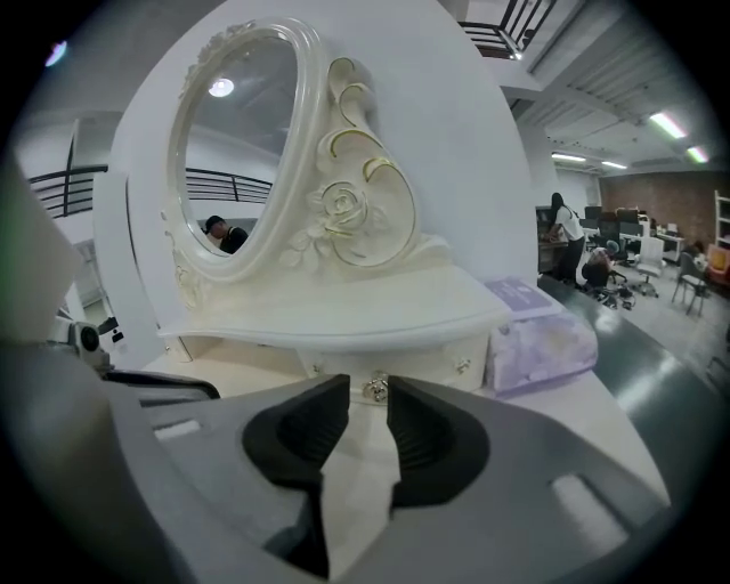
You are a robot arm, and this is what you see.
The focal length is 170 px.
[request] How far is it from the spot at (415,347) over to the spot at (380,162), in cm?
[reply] Estimated: 20.3 centimetres.
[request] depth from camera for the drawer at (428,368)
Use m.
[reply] About 0.132 metres from the camera.
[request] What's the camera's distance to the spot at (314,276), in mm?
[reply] Roughly 259 millimetres.
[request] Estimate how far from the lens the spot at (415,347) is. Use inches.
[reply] Around 3.9 inches.
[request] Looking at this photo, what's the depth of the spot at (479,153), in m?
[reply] That's 0.168 metres.
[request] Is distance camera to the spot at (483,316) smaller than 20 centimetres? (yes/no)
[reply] Yes
